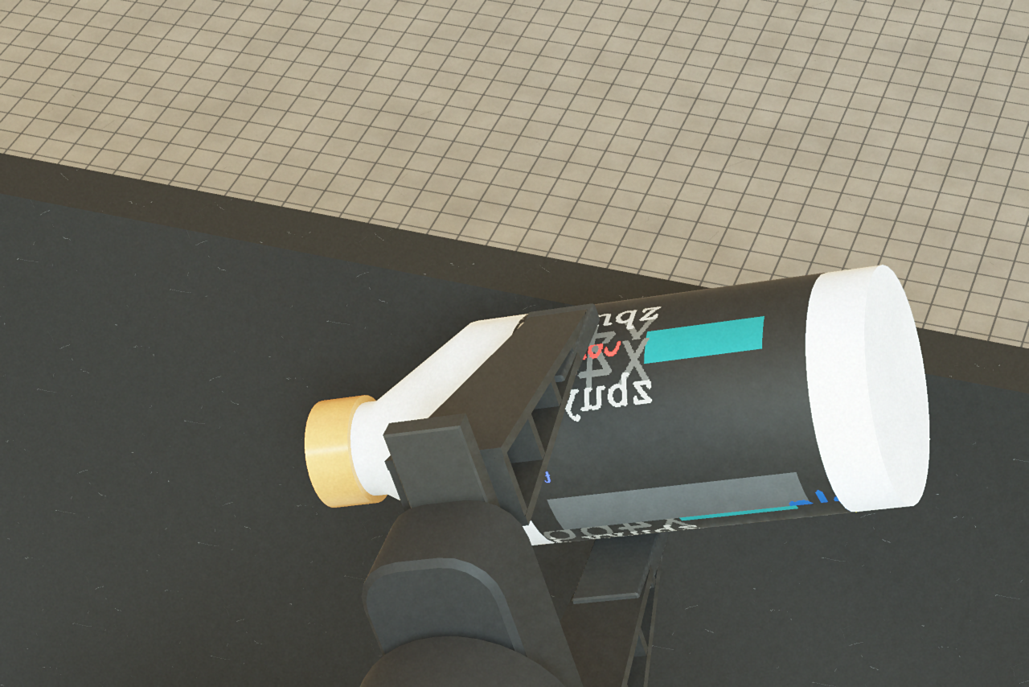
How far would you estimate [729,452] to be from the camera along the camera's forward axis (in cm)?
68.5

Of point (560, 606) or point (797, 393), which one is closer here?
point (797, 393)

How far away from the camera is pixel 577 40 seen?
2930 mm

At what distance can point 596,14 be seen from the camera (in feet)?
9.755

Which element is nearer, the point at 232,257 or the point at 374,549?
the point at 232,257

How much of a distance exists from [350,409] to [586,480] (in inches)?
3.13

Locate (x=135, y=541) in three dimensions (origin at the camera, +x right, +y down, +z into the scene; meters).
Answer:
(-0.126, 0.066, 0.903)

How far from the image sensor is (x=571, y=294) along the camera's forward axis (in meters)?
0.785

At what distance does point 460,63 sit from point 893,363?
222.5cm

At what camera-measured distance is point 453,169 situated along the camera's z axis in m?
2.739

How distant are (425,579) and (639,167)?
214.7 centimetres

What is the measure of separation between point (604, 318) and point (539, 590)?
4.25 inches

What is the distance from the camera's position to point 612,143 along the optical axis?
2.772m

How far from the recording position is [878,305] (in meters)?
0.690

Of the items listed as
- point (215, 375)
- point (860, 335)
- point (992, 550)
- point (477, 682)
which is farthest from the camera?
point (215, 375)

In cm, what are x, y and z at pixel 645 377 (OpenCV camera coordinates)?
(3.3, 0.9, 69.2)

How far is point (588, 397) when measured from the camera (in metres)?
0.697
